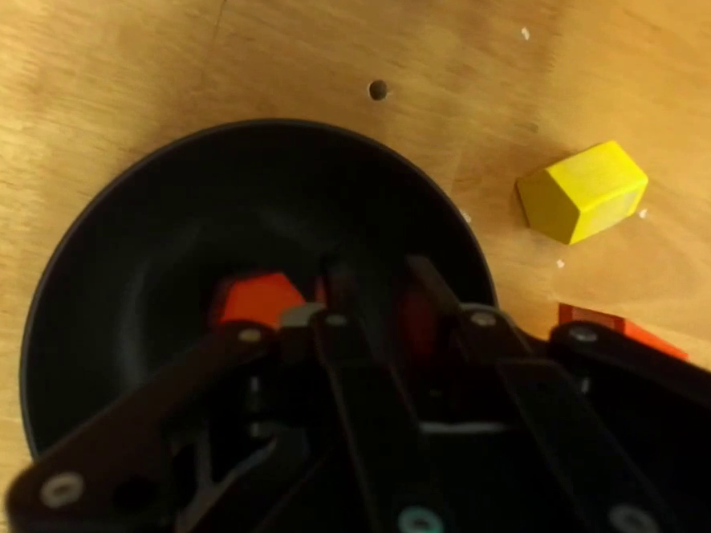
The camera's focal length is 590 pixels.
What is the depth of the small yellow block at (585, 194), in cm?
28.4
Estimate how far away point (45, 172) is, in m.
0.24
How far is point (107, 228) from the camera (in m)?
0.21
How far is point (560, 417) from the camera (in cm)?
8.9
